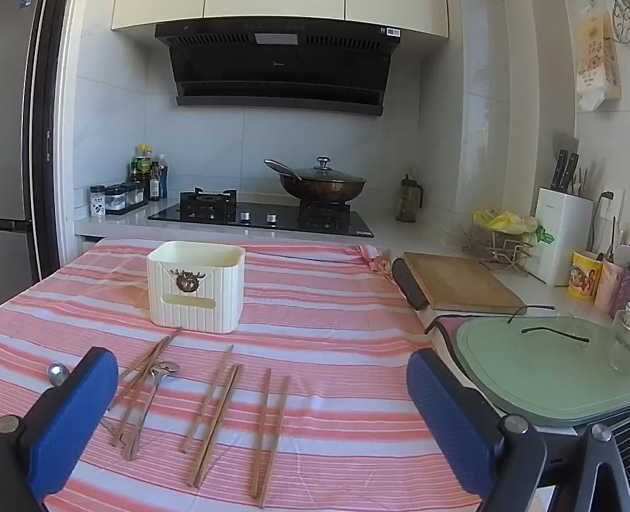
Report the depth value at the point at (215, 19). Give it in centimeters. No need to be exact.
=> 99 centimeters
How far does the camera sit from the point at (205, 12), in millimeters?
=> 971 millimeters
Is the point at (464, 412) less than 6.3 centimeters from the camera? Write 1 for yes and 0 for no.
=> 0
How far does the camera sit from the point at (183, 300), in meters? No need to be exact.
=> 0.56 meters
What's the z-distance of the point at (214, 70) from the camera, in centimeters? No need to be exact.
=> 123 centimeters
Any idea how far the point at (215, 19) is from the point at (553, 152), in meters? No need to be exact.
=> 1.19 meters
